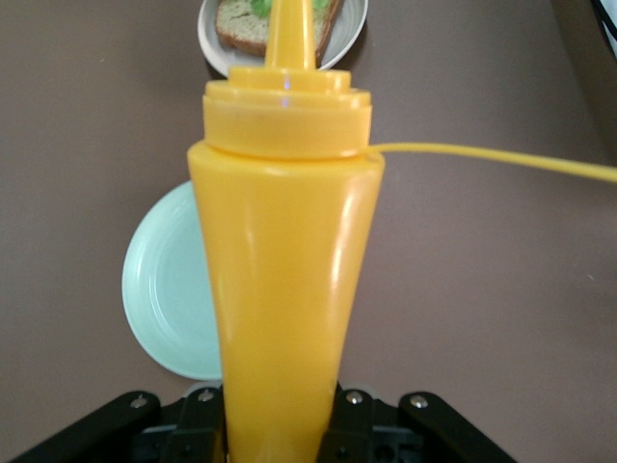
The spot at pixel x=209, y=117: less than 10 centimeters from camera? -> Yes.
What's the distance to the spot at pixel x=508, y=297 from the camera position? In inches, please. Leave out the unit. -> 13.0
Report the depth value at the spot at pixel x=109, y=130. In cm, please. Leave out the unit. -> 45.3
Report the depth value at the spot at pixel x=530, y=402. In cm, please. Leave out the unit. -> 30.6
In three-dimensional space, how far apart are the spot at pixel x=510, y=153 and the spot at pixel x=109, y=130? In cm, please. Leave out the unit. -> 45.2
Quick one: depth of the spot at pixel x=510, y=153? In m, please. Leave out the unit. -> 0.359
